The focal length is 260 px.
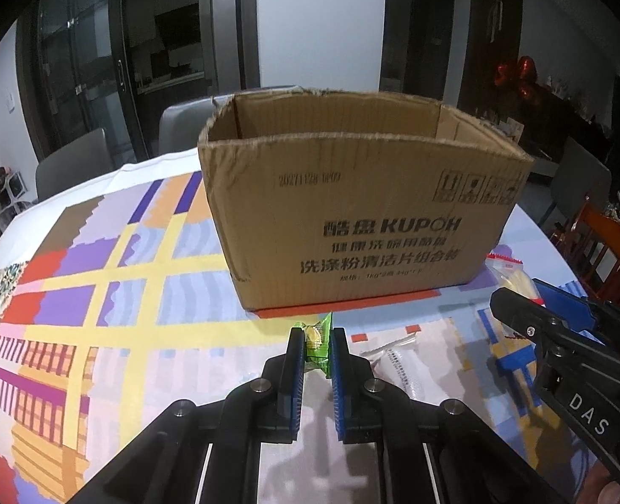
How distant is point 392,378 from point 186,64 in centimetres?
375.8

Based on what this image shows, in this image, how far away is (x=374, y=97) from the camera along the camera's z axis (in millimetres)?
230

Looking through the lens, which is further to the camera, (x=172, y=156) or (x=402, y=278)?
(x=172, y=156)

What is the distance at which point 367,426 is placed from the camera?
60 millimetres

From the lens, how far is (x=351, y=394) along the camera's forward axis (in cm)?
7.0

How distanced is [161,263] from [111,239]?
0.446 feet

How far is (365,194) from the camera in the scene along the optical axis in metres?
0.146

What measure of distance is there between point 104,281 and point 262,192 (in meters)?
0.265

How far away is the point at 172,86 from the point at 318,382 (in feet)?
11.464

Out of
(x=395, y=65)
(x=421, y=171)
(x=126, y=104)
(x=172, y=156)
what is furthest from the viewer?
(x=395, y=65)

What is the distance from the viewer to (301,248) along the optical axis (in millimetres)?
172

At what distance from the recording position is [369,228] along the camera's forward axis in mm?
166

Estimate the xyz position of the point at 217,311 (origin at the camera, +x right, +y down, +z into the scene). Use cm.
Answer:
(-8.5, 5.4, 22.4)

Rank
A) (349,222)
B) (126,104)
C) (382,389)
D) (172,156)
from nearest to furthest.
(382,389)
(349,222)
(172,156)
(126,104)

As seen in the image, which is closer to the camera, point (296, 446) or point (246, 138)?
point (296, 446)

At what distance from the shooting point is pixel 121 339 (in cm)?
19.8

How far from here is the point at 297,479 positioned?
125 mm

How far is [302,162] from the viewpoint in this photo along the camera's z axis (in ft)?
0.419

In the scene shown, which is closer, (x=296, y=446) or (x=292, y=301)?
(x=296, y=446)

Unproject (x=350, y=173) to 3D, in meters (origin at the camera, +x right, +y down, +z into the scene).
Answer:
(0.022, -0.042, 0.135)

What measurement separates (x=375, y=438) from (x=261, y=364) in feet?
0.478

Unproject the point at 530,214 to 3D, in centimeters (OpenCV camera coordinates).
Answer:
(188.3, -36.1, 163.0)

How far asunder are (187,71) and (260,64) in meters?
2.465
